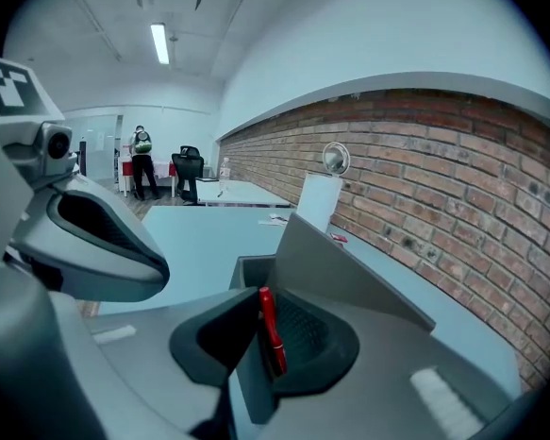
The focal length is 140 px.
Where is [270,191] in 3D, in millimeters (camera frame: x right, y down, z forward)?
(-40, -249, 1213)

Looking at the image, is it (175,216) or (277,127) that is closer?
(175,216)

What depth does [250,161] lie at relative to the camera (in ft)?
5.237

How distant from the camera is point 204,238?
0.356 m

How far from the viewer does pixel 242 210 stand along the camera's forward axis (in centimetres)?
61.4

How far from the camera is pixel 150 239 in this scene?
0.080 metres

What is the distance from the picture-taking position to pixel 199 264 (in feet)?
0.866

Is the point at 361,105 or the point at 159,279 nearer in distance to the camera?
the point at 159,279

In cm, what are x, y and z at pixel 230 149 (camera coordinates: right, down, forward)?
(-81.0, -130.6, 240.7)

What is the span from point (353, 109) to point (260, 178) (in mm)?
986

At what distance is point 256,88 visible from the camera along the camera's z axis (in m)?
1.189

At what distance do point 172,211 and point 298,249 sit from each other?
516mm

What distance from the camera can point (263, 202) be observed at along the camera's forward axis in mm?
889

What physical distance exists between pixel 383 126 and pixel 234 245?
71.8 centimetres

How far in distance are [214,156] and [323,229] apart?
12.917 ft

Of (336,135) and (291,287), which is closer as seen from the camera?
(291,287)

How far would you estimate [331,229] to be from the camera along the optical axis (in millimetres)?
608

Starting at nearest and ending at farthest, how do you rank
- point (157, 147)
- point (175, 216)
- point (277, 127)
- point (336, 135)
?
1. point (175, 216)
2. point (336, 135)
3. point (277, 127)
4. point (157, 147)

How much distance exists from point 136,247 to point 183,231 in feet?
1.132

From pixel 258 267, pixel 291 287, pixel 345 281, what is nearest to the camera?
pixel 345 281

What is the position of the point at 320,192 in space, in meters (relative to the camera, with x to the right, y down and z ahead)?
(0.158, -0.097, 0.483)

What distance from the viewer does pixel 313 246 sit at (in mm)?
126

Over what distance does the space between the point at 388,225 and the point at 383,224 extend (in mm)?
20
